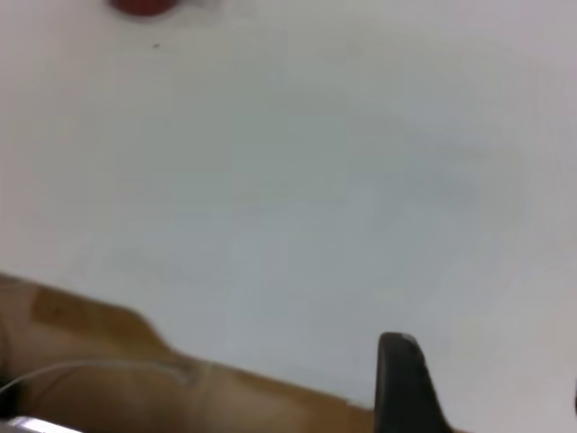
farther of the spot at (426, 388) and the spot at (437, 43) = The spot at (437, 43)
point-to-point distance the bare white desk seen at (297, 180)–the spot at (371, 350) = 154 millimeters
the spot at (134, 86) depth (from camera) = 496 millimeters
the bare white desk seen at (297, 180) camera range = 475 millimeters
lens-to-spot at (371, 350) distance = 438 millimeters
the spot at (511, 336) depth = 443 millimeters
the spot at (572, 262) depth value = 460 millimeters
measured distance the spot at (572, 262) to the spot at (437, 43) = 226 millimeters
